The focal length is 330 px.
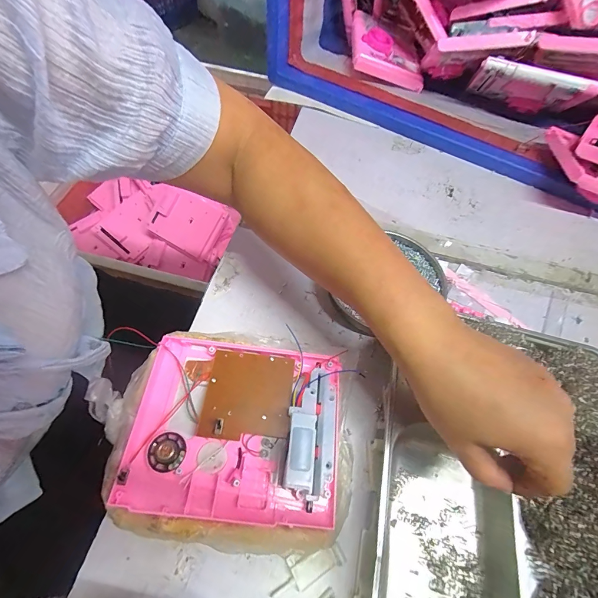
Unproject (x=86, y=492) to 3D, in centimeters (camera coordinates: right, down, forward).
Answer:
(-24.1, 21.8, 37.9)

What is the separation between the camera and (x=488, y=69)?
0.491 meters

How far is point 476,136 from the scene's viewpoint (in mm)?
542

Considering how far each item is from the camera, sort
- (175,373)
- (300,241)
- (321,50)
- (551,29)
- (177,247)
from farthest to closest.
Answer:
(177,247) → (321,50) → (551,29) → (175,373) → (300,241)

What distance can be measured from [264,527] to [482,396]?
0.569 feet

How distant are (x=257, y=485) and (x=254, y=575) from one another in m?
0.067

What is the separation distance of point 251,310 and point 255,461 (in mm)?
159

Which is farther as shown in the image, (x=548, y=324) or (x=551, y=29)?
(x=551, y=29)

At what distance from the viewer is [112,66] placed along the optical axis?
0.185m

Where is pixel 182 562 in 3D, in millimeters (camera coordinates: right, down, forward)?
(-90, 203, 259)

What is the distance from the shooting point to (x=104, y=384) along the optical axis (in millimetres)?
292

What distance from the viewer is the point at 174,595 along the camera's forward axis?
250 mm

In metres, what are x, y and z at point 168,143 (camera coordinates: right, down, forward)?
(-0.090, -0.108, 0.227)

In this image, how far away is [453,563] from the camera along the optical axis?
26.8cm

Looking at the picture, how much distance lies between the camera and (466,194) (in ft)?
1.592

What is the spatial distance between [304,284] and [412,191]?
0.234m

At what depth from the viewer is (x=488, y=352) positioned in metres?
0.208

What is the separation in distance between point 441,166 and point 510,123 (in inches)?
6.37

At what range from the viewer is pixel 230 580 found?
0.258 metres

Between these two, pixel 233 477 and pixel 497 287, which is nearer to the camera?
pixel 233 477

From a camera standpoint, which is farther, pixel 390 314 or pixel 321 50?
pixel 321 50

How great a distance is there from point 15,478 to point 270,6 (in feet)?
2.268

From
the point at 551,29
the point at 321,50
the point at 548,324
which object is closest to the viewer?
the point at 548,324
